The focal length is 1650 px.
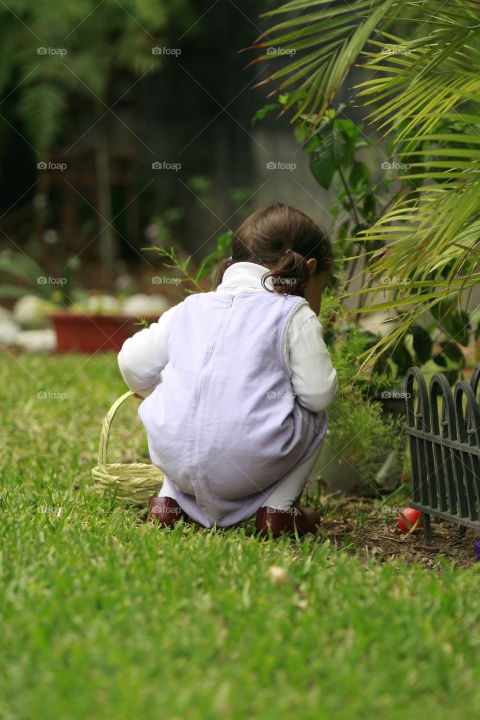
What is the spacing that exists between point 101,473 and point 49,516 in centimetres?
43

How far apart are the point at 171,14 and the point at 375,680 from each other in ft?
39.6

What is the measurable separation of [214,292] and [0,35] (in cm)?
1021

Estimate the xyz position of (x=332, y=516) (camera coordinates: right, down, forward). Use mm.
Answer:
(256, 433, 4547)

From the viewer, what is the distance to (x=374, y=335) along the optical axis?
484 centimetres

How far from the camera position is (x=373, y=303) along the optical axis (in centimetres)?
467

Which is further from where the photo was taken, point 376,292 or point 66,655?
point 376,292

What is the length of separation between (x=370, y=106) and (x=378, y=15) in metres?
4.32

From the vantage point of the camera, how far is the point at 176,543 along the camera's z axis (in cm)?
355

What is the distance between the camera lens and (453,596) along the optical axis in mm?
2951

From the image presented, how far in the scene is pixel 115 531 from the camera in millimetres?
3708

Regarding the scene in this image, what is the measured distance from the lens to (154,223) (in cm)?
1378

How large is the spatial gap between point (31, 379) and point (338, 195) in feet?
11.3

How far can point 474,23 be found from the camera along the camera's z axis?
3.92 metres

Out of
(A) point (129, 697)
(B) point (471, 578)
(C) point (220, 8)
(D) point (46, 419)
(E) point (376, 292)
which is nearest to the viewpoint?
(A) point (129, 697)

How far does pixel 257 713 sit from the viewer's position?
2.18m

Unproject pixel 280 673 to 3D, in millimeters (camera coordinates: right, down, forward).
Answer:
(58, 451, 2369)

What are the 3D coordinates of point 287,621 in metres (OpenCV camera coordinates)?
(0.08, 0.42, 2.67)

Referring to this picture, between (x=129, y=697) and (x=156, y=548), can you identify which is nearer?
(x=129, y=697)

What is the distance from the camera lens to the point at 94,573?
9.89 ft

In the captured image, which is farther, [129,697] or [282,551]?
[282,551]

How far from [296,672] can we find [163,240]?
27.9 feet

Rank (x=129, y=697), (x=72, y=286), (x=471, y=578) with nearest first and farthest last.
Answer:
(x=129, y=697) → (x=471, y=578) → (x=72, y=286)
